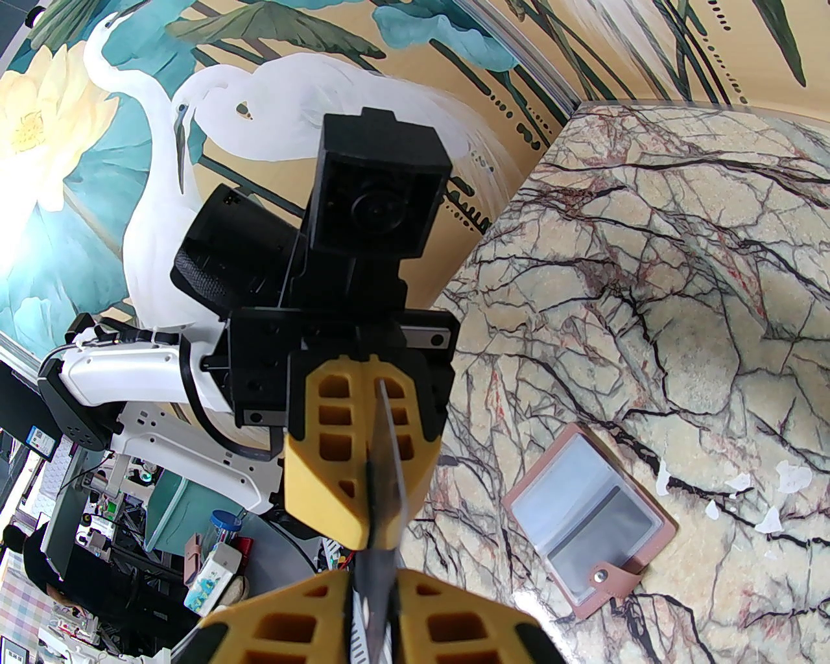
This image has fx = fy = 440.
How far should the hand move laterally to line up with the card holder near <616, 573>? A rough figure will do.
0.17 meters right.
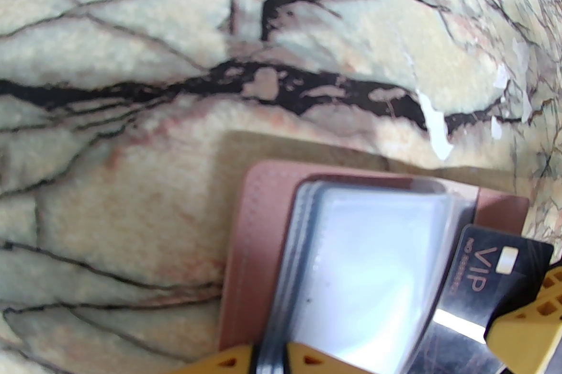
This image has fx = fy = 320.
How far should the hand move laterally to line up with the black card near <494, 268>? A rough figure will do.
0.10 meters right.
